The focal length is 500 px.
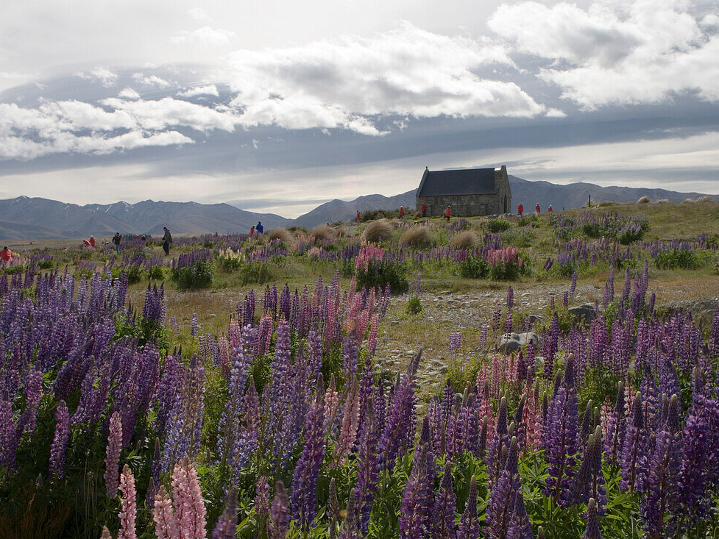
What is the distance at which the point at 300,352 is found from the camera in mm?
3806

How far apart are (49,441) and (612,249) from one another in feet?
66.1

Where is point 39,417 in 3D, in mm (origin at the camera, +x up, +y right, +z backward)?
(-1292, -2797, -4339)

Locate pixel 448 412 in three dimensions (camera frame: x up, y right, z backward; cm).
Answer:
(-110, 69, -391)

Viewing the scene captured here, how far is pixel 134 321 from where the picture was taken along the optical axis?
871cm

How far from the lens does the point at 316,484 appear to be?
287 centimetres

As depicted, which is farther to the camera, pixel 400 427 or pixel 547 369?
pixel 547 369

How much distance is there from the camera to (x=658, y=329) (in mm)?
6592

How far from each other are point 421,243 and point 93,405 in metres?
21.9

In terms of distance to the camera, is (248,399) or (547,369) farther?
(547,369)

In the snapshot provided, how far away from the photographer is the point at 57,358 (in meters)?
5.39

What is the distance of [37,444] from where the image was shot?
4.03 metres

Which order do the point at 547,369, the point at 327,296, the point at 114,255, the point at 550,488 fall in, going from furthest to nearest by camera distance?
the point at 114,255 → the point at 327,296 → the point at 547,369 → the point at 550,488

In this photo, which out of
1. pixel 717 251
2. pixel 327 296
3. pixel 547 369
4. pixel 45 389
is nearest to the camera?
pixel 45 389

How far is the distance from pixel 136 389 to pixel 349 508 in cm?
275

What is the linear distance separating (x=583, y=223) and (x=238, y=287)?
22.6 meters

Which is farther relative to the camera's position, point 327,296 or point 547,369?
point 327,296

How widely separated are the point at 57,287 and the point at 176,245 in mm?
28619

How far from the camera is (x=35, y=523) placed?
11.3 ft

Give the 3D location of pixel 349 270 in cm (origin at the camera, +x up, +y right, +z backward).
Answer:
(-6, -37, -1900)

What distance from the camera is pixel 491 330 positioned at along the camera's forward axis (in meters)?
10.7

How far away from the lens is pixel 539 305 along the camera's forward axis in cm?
1291

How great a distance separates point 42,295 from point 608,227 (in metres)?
28.8
